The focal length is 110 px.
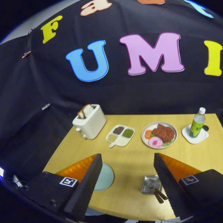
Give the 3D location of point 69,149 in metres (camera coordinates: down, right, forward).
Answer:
(0.309, -0.316, 0.677)

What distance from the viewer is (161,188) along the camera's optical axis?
27.1cm

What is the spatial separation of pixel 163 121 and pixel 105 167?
498 millimetres

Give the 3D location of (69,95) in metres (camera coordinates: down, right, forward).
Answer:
(-0.177, -0.408, 0.956)

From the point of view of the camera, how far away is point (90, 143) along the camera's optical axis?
681 mm

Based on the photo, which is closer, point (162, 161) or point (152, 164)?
point (162, 161)

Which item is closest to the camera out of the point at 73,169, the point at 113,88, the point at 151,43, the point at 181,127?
the point at 73,169

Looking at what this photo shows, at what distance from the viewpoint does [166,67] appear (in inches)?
21.25

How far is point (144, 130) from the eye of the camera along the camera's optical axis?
607 mm

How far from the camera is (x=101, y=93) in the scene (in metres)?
0.829

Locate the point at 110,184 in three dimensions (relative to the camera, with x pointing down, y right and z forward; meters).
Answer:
(0.384, -0.024, 0.376)

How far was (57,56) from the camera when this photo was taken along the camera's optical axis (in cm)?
68.7

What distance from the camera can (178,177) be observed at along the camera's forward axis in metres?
0.066

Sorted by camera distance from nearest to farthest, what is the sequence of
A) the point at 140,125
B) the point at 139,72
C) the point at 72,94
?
1. the point at 139,72
2. the point at 140,125
3. the point at 72,94

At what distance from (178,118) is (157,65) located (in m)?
0.438

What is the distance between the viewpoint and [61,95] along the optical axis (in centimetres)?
99.9

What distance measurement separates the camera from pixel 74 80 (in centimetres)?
81.6

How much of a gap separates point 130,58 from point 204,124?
27.02 inches

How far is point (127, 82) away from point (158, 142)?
19.12 inches

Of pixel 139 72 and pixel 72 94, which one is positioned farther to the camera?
pixel 72 94

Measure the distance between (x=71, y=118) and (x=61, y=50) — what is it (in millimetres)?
866

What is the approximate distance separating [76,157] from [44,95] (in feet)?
2.745

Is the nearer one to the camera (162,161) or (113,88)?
(162,161)
